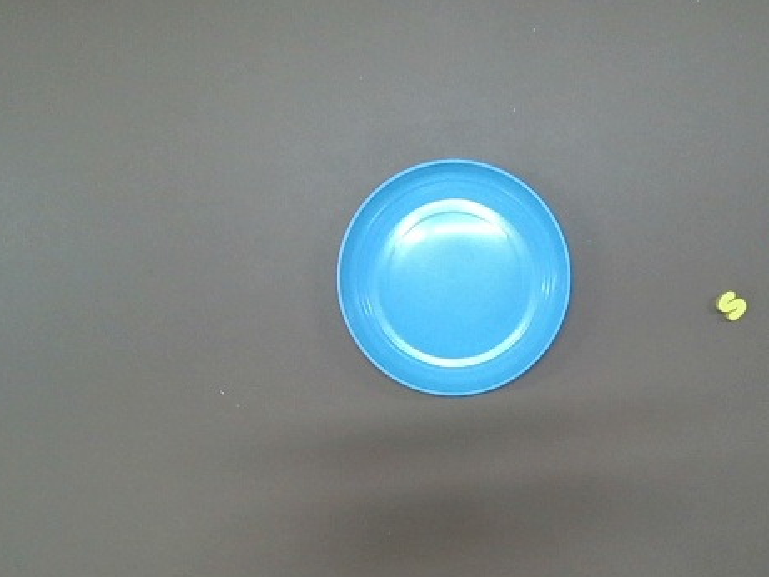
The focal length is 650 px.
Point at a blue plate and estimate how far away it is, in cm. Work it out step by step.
Position in the image: (456, 252)
Edge pixels: (453, 160), (453, 394)
Apparent size = 394 - 160 = 234 px
Physical size ≈ 19.7 cm
Distance = focal length × physical size / apparent size = 650 × 19.7 / 234 = 54.7 cm
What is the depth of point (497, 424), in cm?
58.9
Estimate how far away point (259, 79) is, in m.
0.547
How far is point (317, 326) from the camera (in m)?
0.580
